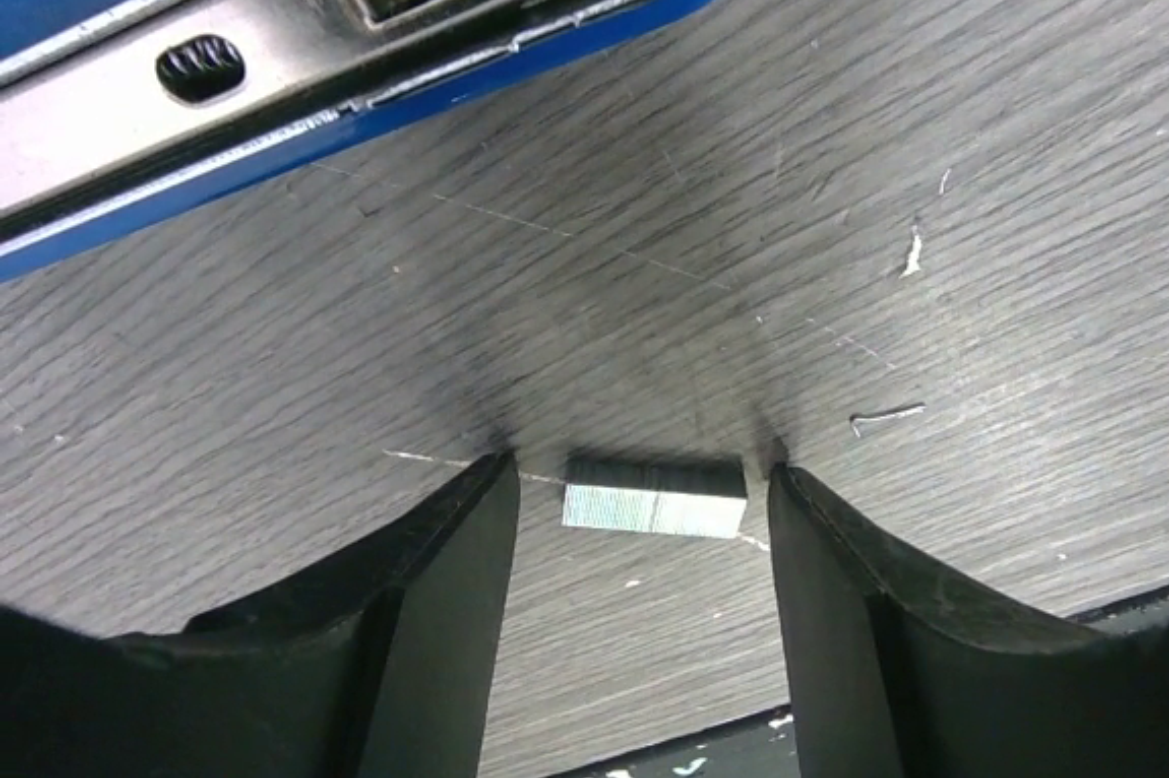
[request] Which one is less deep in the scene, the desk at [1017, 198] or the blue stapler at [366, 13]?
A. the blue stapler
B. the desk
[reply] A.
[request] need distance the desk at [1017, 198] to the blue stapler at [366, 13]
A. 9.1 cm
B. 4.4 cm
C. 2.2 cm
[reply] A.
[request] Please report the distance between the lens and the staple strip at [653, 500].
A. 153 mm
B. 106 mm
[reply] A.
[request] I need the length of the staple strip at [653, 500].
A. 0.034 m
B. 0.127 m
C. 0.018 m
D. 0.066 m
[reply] A.
